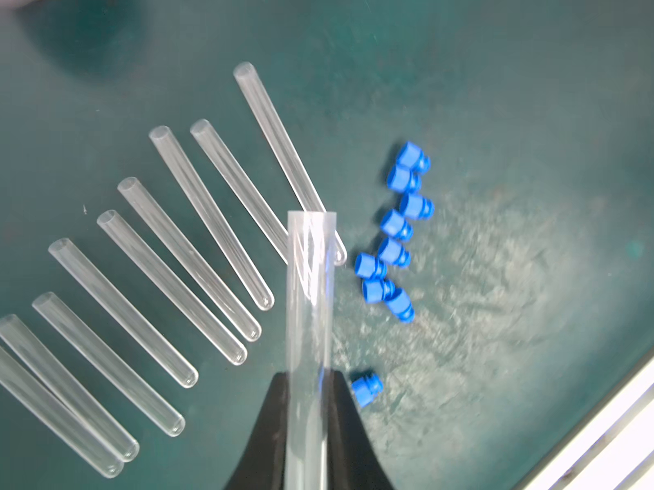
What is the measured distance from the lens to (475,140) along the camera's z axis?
0.198 metres

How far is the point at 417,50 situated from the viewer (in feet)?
0.642

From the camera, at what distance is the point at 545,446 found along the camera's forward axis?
0.687 ft

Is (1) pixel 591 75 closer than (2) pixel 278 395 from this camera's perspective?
No

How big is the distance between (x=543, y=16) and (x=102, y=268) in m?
0.364

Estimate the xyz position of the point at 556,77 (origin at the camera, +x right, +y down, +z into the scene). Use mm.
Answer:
(155, -107, 195)

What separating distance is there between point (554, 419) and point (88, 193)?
382 mm

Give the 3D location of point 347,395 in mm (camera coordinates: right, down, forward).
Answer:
(6, 40, 79)

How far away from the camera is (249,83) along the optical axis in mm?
198

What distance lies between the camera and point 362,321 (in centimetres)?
20.5

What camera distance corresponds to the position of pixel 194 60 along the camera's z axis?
0.649 feet

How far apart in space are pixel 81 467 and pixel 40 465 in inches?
1.46

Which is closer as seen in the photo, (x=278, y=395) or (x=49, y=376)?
(x=278, y=395)

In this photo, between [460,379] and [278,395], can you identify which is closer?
[278,395]

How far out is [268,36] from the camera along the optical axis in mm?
196

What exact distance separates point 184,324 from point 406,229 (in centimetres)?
17.9

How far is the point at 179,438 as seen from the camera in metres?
0.212

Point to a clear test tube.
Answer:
(310,276)
